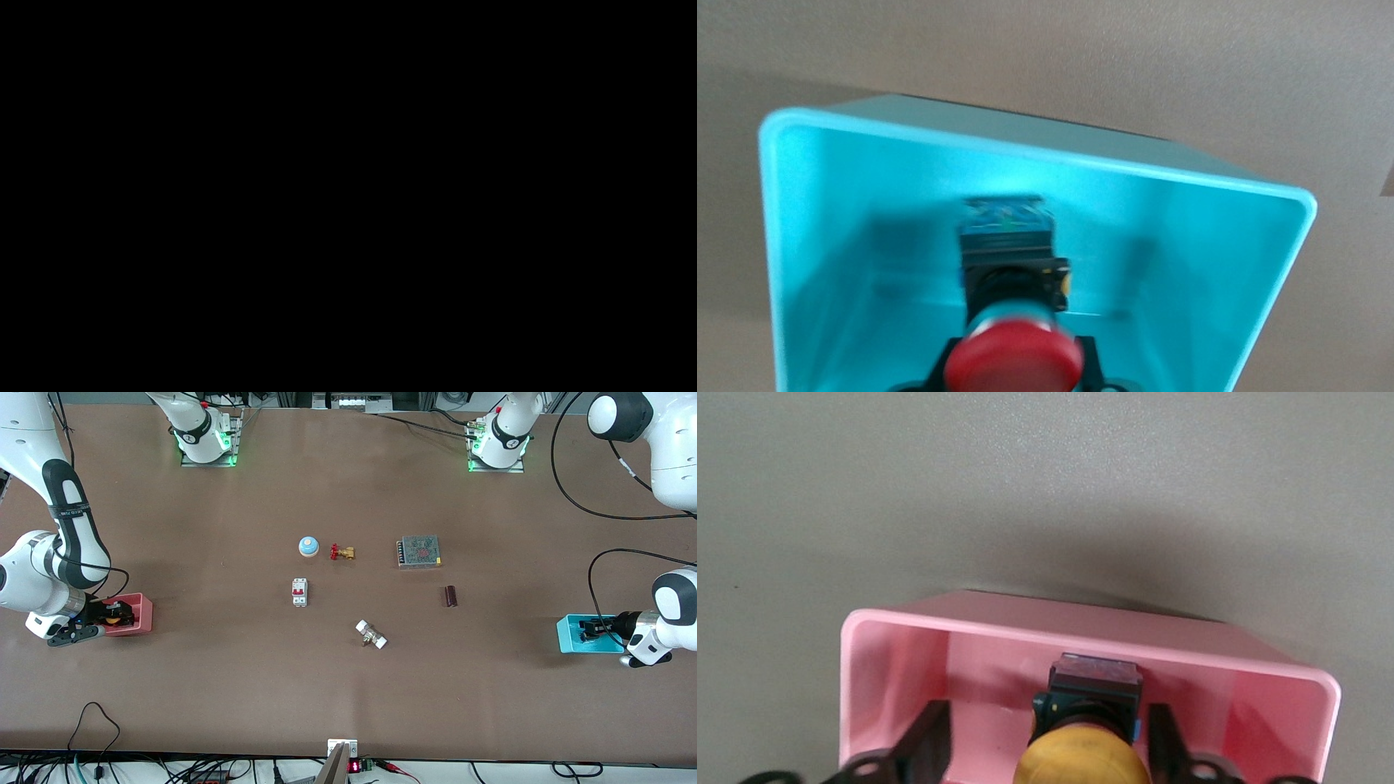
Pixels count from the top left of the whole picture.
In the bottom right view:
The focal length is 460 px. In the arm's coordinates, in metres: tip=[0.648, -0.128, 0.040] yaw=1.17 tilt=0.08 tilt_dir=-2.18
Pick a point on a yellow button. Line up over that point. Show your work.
Yellow button: pixel (1082, 783)
Where the gripper would land: (1052, 724)
Offset right in the picture: about 0.014 m
Offset up in the picture: about 0.004 m
Picture right, in the arm's axes = (cos(yaw), sin(yaw)) = (cos(1.17), sin(1.17)) = (0.390, 0.921)
Picture up, in the arm's axes = (-sin(yaw), cos(yaw)) = (-0.921, 0.390)
Move = offset right * picture right + offset up * picture up = 0.014 * (0.390, 0.921) + 0.004 * (-0.921, 0.390) = (0.002, 0.014) m
Goal = tip + move = (0.648, -0.128) + (0.002, 0.014) = (0.650, -0.114) m
Length of the move = sqrt(0.002^2 + 0.014^2) = 0.014 m
Lined up already (within 0.02 m)? 0.014 < 0.02, so yes
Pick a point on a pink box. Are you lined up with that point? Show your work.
Pink box: pixel (888, 661)
Where the gripper would land: (1052, 724)
Offset right in the picture: about -0.053 m
Offset up in the picture: about 0.026 m
Picture right, in the arm's axes = (cos(yaw), sin(yaw)) = (cos(1.17), sin(1.17)) = (0.390, 0.921)
Picture up, in the arm's axes = (-sin(yaw), cos(yaw)) = (-0.921, 0.390)
Move = offset right * picture right + offset up * picture up = -0.053 * (0.390, 0.921) + 0.026 * (-0.921, 0.390) = (-0.045, -0.039) m
Goal = tip + move = (0.648, -0.128) + (-0.045, -0.039) = (0.603, -0.167) m
Length of the move = sqrt((-0.045)^2 + (-0.039)^2) = 0.060 m
Lined up (within 0.02 m)? 0.060 >= 0.02, so no
